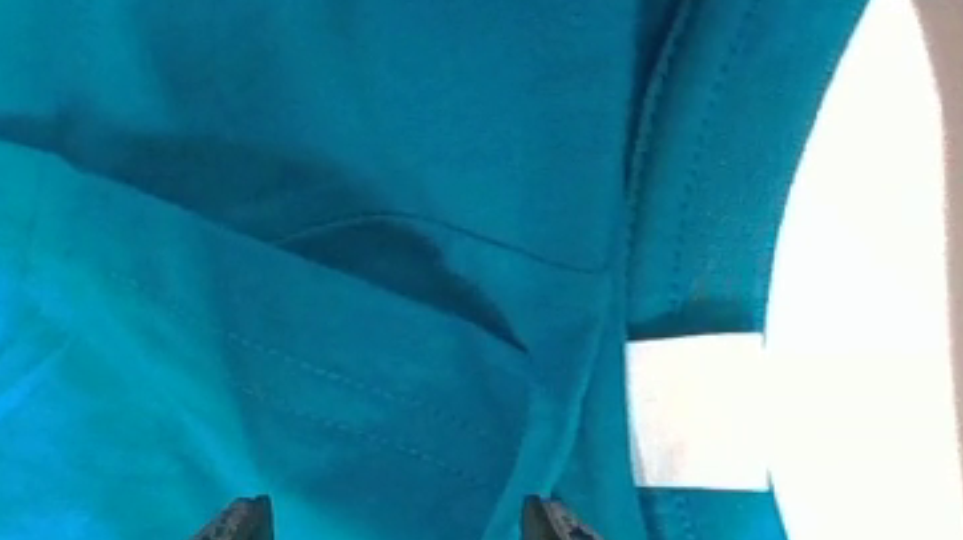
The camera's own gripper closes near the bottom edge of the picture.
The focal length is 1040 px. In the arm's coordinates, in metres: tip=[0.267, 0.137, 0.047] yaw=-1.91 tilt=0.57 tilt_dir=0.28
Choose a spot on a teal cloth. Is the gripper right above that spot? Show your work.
Teal cloth: pixel (259, 129)
Going straight down, the gripper lands at: (448, 439)
Offset right in the picture ≈ -0.032 m
Offset up in the picture ≈ 0.049 m
Picture right, in the arm's axes = (cos(yaw), sin(yaw)) = (cos(-1.91), sin(-1.91)) = (-0.333, -0.943)
Picture up, in the arm's axes = (-sin(yaw), cos(yaw)) = (0.943, -0.333)
Move = offset right × picture right + offset up × picture up = -0.032 × (-0.333, -0.943) + 0.049 × (0.943, -0.333) = (0.057, 0.014) m
New position = tip + move = (0.267, 0.137) + (0.057, 0.014) = (0.324, 0.151) m
Distance to move = √(0.057² + 0.014²) = 0.059 m
Lined up (within 0.02 m)? 0.059 ≥ 0.02, so no
